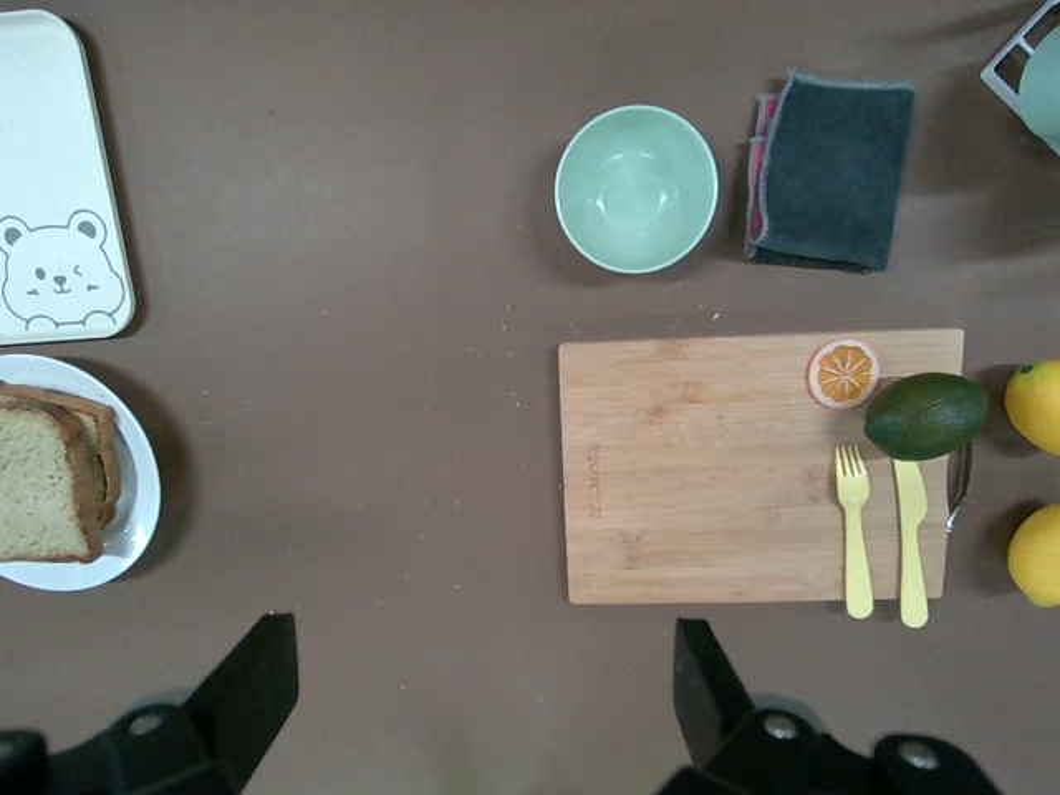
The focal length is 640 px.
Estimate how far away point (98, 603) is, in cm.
64.0
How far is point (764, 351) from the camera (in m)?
0.527
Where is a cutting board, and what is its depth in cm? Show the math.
Location: (701, 443)
Edges: (760, 336), (766, 600)
Apparent size = sqrt((766 - 760)^2 + (600 - 336)^2) = 264 px
True size ≈ 23.5 cm
Distance from the camera = focal length * true size / apparent size = 640 * 23.5 / 264 = 57.0 cm
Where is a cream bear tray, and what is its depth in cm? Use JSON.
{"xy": [63, 269], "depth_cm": 57.0}
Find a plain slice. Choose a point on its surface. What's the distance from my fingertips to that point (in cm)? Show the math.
Where the fingertips would meet: at (492, 633), depth ≈ 16.4 cm
Plain slice: at (50, 497), depth ≈ 54.8 cm
Forward = object depth - fingertip depth = 54.8 - 16.4 = 38.4 cm
Right of the fingertips ≈ -40.7 cm
Down from the fingertips ≈ 2.4 cm
Total distance = sqrt(forward^2 + right^2 + down^2) = sqrt(38.4^2 + (-40.7)^2 + 2.4^2) = 56.0 cm
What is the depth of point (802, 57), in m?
0.497
